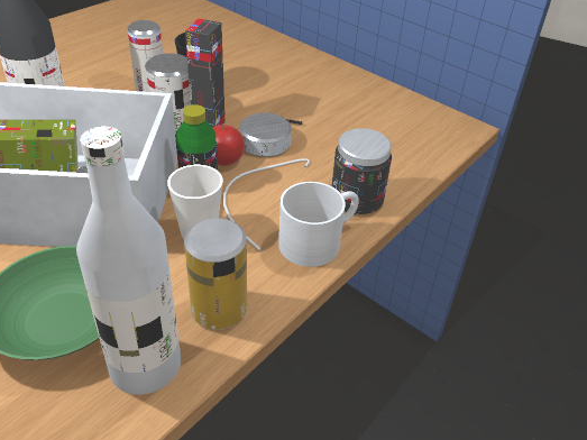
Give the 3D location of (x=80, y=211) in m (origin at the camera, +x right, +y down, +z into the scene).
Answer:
(-0.262, -0.011, 0.747)

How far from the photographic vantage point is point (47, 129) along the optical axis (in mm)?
817

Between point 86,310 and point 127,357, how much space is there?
14.4 cm

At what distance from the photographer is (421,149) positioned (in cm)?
98.6

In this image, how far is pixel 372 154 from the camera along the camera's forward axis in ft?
2.605

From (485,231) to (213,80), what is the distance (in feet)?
3.705

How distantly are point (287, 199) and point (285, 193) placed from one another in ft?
0.053

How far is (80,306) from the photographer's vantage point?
717 millimetres

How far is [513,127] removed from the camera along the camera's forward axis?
2197 millimetres

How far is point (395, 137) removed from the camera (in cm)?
101.0

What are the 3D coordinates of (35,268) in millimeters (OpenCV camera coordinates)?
(-307, 57, 730)

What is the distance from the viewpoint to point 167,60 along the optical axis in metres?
0.948

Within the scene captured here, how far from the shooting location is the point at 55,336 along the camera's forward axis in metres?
0.686

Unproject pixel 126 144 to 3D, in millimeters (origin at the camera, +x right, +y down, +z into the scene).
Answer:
(-254, -116, 911)

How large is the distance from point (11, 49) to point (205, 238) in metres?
0.439

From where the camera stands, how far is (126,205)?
1.640 feet

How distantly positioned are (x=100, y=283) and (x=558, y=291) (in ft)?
4.613
